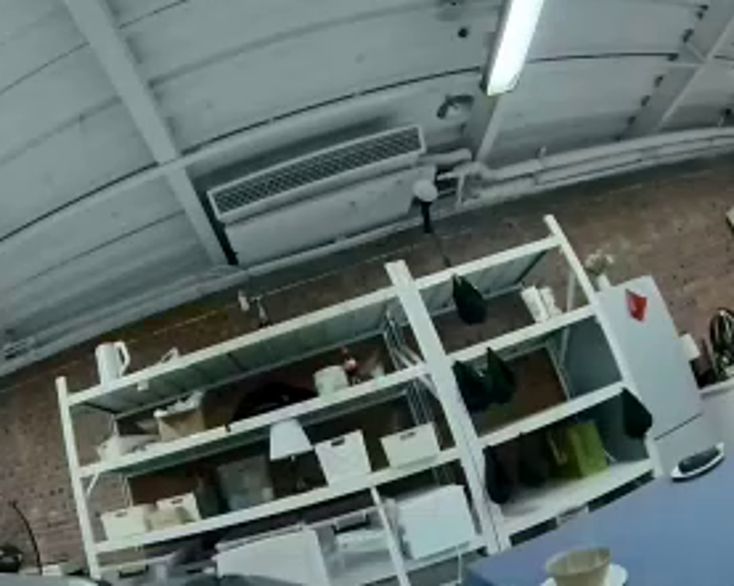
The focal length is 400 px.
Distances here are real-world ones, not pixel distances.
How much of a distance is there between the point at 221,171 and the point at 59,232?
3.441 ft

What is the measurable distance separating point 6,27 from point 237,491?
7.230 feet

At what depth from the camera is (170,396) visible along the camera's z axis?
215.8 centimetres

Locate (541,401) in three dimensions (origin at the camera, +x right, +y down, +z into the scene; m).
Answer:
(1.151, 0.651, 2.582)

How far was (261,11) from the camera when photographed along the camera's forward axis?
155.8 centimetres

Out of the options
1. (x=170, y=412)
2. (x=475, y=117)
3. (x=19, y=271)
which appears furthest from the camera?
(x=475, y=117)

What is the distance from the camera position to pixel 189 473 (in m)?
2.102

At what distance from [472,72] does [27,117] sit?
2.359m

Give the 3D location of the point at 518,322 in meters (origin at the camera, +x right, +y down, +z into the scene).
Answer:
(1.021, 0.173, 2.794)

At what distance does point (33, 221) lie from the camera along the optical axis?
1733 millimetres

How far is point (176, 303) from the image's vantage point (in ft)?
8.357

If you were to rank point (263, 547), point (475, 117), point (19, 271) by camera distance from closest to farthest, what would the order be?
1. point (263, 547)
2. point (19, 271)
3. point (475, 117)

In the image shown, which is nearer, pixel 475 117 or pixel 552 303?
pixel 552 303

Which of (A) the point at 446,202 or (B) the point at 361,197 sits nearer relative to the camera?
(B) the point at 361,197

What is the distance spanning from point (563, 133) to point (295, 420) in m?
3.187

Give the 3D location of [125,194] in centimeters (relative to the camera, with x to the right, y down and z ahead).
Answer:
(-130.9, -61.5, 199.1)

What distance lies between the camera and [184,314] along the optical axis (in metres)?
2.568

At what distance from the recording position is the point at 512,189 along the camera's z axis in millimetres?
2975

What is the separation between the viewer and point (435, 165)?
2.634m

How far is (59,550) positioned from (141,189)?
246.9cm

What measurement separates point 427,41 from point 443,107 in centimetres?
40.8

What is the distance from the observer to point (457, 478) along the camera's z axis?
2296 millimetres

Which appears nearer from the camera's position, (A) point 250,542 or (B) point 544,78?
(A) point 250,542
